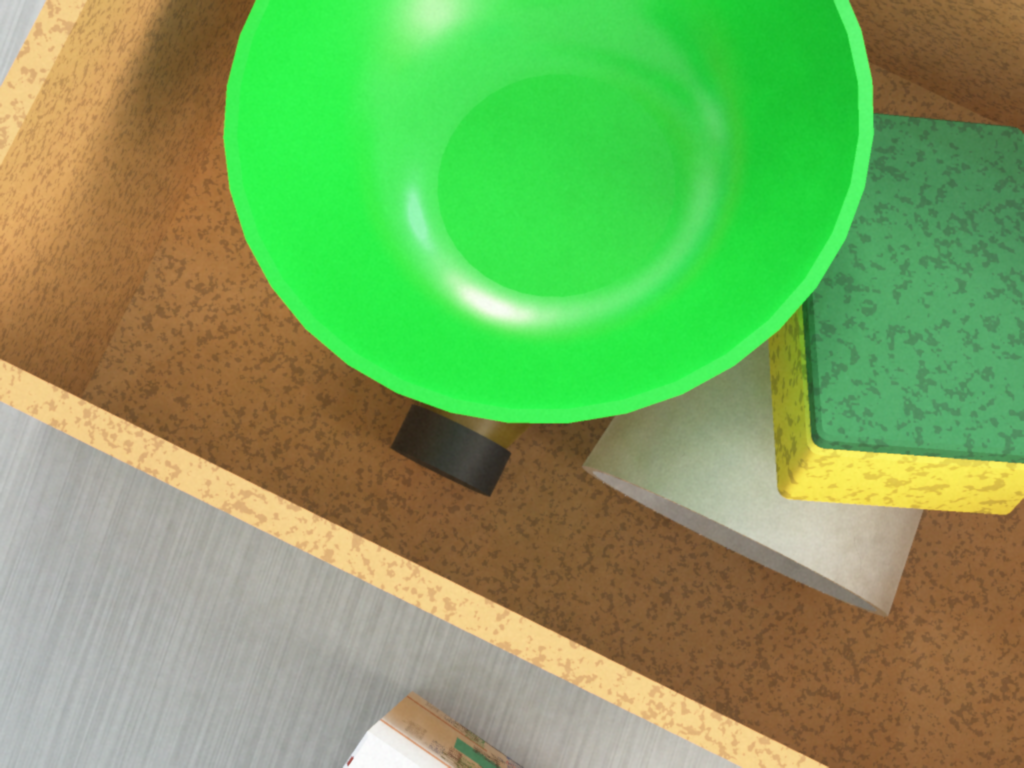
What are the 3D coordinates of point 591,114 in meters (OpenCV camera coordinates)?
(0.019, -0.064, 0.513)

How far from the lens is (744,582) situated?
597mm

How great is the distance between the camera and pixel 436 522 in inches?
23.55

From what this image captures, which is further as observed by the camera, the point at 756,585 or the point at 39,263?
the point at 756,585

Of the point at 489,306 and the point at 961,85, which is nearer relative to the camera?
the point at 489,306

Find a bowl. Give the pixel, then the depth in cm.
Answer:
(546,187), 50.8 cm

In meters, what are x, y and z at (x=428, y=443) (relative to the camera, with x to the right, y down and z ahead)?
(-0.022, 0.016, 0.564)

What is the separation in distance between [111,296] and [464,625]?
0.194 m

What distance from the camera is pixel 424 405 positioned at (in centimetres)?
57.2

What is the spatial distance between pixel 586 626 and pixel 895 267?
0.162 metres

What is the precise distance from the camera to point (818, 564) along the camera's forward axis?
20.27 inches

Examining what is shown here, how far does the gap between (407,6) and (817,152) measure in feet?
0.342

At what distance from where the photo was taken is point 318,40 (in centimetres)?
49.7

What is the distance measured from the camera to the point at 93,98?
47.9 centimetres

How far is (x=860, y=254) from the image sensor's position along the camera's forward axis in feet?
1.577

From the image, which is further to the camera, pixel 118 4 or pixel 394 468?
pixel 394 468

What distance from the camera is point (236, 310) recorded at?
604 mm

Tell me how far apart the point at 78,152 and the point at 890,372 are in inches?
7.42
